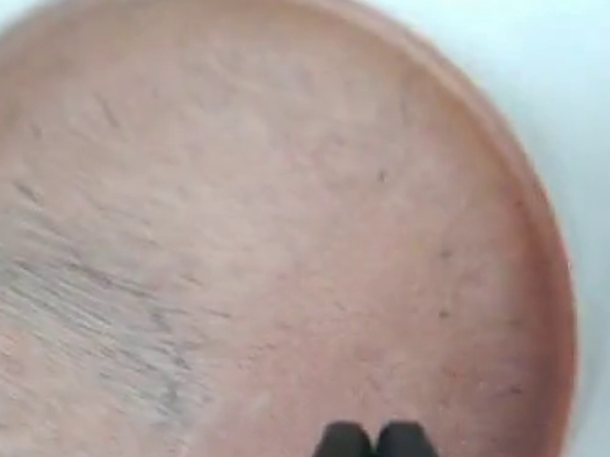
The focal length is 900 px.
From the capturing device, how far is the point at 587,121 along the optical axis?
185 millimetres

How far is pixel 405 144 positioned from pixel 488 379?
53 mm

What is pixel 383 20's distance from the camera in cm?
18.8

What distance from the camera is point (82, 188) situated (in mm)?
197

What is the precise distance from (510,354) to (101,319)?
89 mm

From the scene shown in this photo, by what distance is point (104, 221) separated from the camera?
0.646 feet

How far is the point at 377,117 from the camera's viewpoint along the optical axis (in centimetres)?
18.6

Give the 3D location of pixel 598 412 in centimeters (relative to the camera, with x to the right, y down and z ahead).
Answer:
(6.3, 4.0, 19.0)

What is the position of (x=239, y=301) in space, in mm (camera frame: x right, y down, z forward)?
(-14, 16, 194)

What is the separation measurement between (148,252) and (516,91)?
85 mm

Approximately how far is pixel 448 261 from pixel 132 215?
69 millimetres

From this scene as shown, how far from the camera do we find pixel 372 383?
19.1 centimetres

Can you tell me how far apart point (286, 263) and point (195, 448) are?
0.05 meters

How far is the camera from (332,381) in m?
0.19

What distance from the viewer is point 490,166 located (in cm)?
18.5

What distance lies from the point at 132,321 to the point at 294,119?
0.06m

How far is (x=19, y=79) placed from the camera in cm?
19.8

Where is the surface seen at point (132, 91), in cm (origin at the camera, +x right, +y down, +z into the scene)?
(-3.6, -2.9, 19.3)
